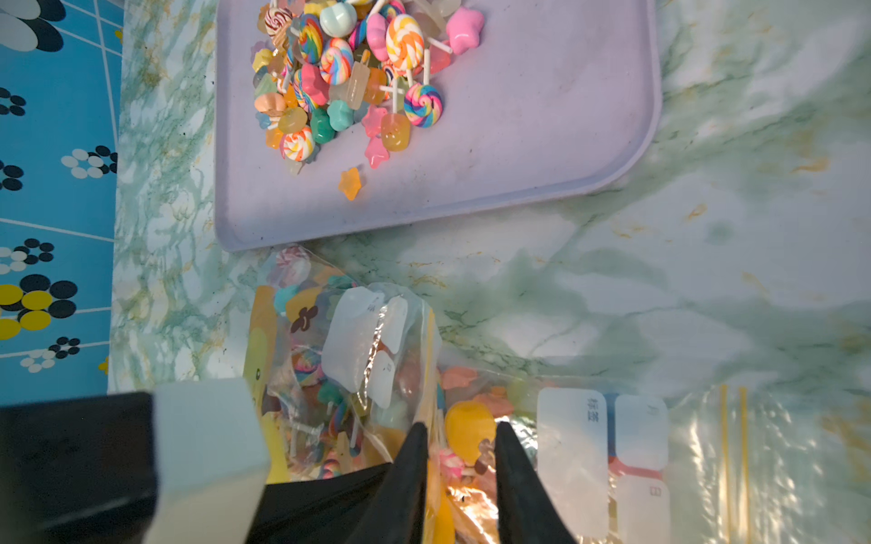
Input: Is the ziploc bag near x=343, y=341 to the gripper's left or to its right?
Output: Left.
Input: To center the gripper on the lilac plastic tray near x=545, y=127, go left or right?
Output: Right.
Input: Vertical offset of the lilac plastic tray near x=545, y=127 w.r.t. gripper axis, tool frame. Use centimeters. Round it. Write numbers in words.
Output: Eight centimetres up.
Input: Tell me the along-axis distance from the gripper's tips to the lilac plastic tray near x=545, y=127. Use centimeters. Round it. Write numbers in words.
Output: Twelve centimetres.
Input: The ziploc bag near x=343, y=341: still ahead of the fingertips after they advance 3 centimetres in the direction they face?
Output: Yes.
